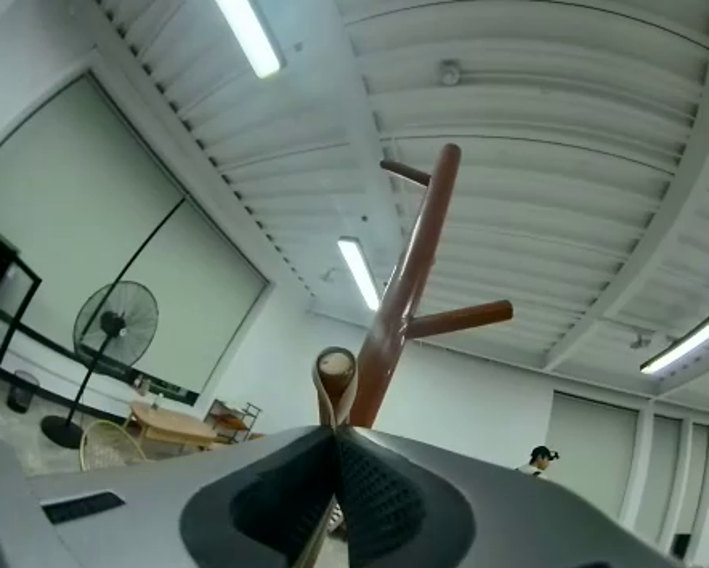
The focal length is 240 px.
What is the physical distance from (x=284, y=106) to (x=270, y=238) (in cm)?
256.5

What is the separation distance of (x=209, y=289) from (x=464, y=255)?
13.154ft

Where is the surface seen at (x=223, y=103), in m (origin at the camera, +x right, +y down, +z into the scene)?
(-1.412, -2.068, 2.180)

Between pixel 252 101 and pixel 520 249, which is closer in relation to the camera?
pixel 252 101

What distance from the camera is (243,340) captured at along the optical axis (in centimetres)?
432.1

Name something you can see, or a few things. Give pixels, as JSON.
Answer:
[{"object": "coat rack", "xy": [406, 294]}]

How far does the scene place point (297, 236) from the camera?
3927mm

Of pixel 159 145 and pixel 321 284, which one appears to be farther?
pixel 321 284

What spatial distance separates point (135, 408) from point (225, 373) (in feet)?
6.728

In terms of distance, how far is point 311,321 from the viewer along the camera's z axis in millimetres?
5749

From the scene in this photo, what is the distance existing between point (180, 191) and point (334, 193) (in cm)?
242.0

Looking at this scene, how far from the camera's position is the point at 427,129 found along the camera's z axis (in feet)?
6.157

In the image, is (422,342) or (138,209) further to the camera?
(422,342)

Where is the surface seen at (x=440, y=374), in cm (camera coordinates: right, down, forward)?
(162.7, 167.0, 426.2)

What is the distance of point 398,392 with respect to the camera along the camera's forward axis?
14.051 feet

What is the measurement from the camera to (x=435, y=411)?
12.778 ft

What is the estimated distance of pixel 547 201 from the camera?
6.204 feet

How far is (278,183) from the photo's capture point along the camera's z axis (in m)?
3.046
